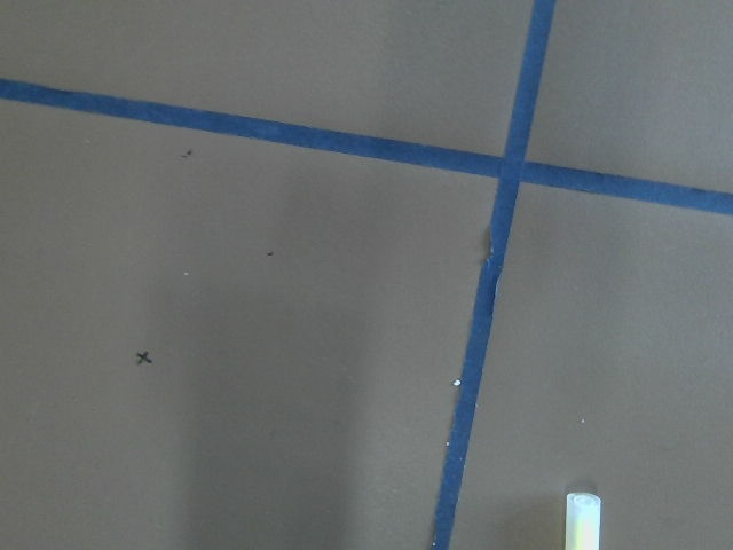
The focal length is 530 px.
Are the camera and the spot at pixel [296, 45] more than 10 centimetres apart? Yes.
Where along the depth axis is the spot at pixel [142, 128], counting from the camera, in centimeters? 22.9 centimetres.
Tell me how far it is between the spot at pixel [471, 203] and the spot at pixel [712, 115]. (in centimeters) 10.3 centimetres.
Camera-to-spot at pixel [449, 303] range, in centimeters? 22.7 centimetres.
what depth is the spot at pixel [712, 115] at
(in centimeters) 21.4 centimetres.
How far does the spot at pixel [272, 207] lie from the point of view of this shot, in centimeters? 22.8 centimetres.
